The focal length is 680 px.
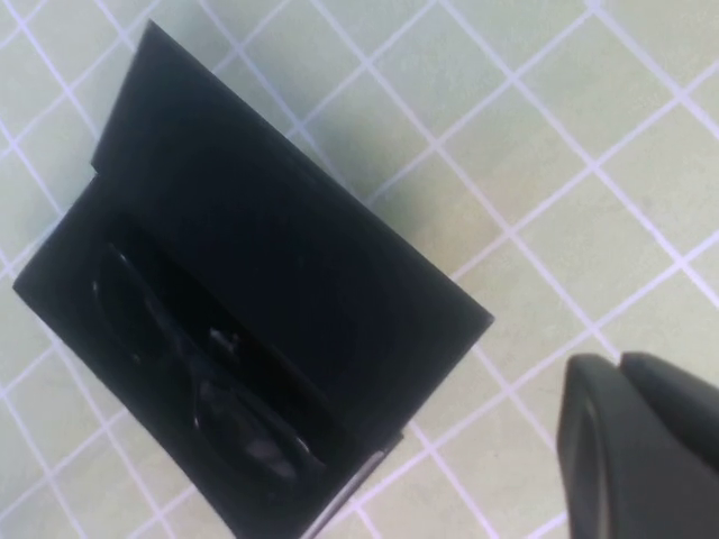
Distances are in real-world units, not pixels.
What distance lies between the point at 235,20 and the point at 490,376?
0.620ft

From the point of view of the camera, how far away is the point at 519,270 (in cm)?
26.2

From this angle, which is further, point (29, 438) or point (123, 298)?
point (29, 438)

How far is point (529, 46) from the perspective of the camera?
26.8 cm

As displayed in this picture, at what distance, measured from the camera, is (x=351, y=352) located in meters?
0.234

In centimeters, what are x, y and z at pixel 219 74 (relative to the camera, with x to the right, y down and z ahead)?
(-6.1, -9.3, 30.3)

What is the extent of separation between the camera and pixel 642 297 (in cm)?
25.1

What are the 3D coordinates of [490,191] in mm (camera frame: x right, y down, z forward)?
(52, -36, 267)

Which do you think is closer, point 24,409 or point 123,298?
point 123,298

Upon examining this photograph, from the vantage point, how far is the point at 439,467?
0.879ft

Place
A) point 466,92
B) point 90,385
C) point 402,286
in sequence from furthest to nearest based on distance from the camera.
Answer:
point 90,385, point 466,92, point 402,286

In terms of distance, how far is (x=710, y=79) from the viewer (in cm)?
25.4

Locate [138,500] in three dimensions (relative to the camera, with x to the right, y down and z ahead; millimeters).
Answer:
(-100, 99, 315)

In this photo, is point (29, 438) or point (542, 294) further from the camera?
point (29, 438)

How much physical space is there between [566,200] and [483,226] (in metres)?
0.032

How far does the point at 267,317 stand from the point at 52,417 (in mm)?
152

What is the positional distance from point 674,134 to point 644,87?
0.021 m

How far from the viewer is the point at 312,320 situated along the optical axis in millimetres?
239

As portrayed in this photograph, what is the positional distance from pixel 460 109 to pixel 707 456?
0.208m

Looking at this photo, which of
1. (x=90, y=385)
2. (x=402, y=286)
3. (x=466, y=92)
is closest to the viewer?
(x=402, y=286)

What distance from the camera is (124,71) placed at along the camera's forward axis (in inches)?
12.39

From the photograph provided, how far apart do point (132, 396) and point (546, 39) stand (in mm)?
213

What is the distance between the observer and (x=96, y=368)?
0.899 ft
